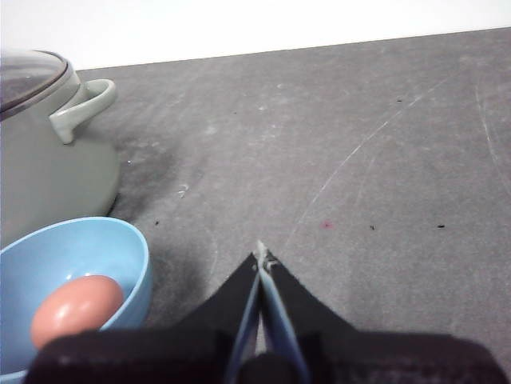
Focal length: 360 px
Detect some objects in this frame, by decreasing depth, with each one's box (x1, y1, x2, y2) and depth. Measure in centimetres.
- gray pot: [0, 50, 119, 248]; 27.4 cm
- blue bowl: [0, 217, 152, 384]; 26.4 cm
- brown egg: [30, 275, 123, 349]; 22.7 cm

